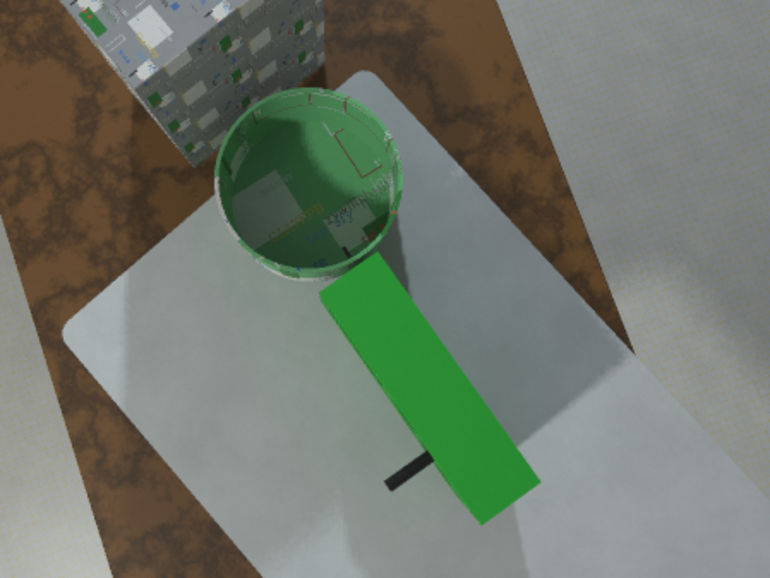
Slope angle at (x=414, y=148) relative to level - 0 degrees
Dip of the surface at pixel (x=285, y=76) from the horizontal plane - 90 degrees
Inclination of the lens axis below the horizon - 84 degrees
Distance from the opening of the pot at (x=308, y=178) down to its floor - 0.082 m
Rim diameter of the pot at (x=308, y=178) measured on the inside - 0.144 m
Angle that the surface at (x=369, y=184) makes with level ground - 0 degrees
